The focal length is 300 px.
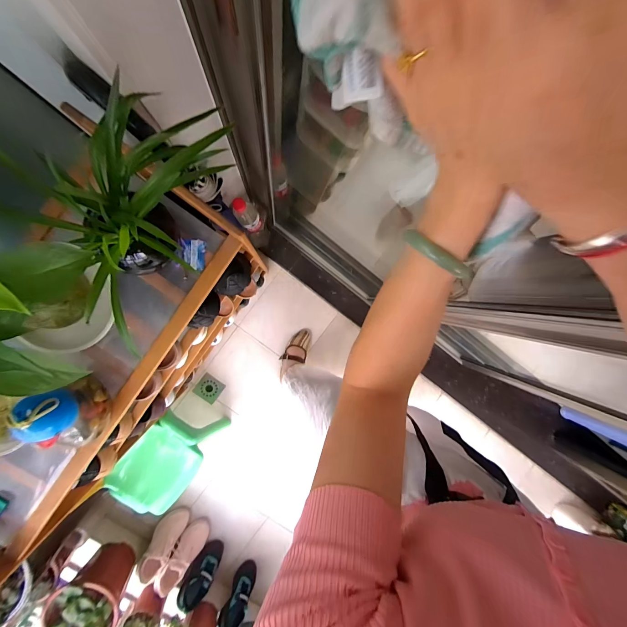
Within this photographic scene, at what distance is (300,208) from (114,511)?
4.624ft

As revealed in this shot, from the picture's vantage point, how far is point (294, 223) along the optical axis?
1.177 metres

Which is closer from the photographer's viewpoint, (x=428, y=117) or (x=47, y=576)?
(x=428, y=117)

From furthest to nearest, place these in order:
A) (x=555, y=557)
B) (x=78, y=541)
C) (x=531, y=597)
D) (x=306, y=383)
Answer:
(x=78, y=541) → (x=306, y=383) → (x=555, y=557) → (x=531, y=597)

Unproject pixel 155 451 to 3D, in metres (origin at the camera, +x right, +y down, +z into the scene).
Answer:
(-0.496, 0.433, 0.941)

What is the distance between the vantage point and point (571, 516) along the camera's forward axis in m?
1.403

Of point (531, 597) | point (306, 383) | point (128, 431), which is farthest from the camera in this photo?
point (306, 383)

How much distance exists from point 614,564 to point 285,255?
44.04 inches

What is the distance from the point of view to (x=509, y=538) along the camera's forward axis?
9.45 inches

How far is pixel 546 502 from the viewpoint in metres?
1.401

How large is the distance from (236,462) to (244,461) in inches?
1.37

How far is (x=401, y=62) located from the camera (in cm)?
19.1

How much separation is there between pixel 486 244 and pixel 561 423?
159.4 centimetres

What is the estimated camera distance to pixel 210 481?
1.269 metres

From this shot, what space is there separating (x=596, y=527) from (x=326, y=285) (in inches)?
67.22

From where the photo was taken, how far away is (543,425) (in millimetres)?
1375

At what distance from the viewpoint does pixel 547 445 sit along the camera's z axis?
140.6 cm

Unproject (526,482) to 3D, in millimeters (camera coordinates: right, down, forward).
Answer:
(993, 789, 1404)

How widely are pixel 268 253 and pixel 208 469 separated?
94.3cm

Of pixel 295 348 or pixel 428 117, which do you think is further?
pixel 295 348

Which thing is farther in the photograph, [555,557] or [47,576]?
[47,576]

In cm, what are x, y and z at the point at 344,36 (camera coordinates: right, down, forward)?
(1.9, -16.8, 18.2)

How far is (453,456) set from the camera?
21.56 inches
